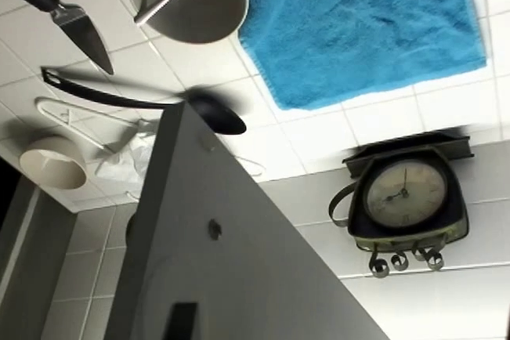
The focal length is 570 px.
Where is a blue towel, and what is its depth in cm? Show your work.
Pixel: (354, 30)
Opposite edges: (239, 36), (480, 36)
Size in pixels = 480 - 239 = 241 px
True size ≈ 31.9 cm
Depth = focal length × true size / size in pixels = 570 × 31.9 / 241 = 75.4 cm
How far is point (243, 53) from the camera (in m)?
0.840
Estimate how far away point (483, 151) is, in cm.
94.4
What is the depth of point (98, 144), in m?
1.073
